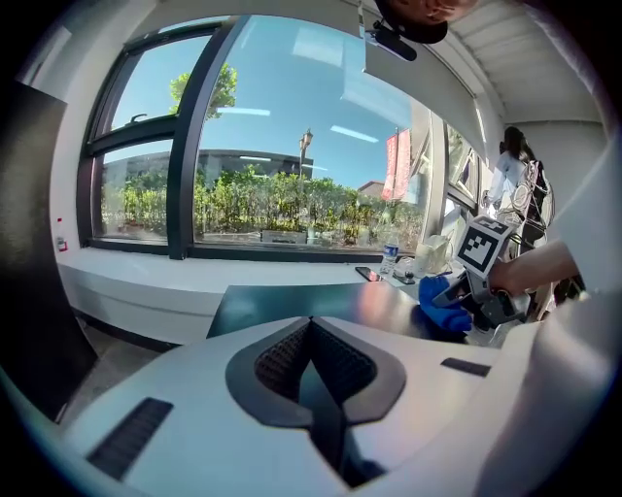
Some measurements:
Q1. Estimate how far from the lens the spot at x=194, y=307 is. Report lengths in centimetres. Reply in plain English.
A1. Estimated at 39.7 cm.

Q2. Can you tell how far the spot at x=262, y=201 is from the camera, in centimetres? Reply in plain English.
A2. Depth: 72.9 cm.

Q3. Which object, the spot at x=226, y=285 or the spot at x=276, y=178, has more distance to the camera? Reply in plain English.
A3. Farther: the spot at x=276, y=178

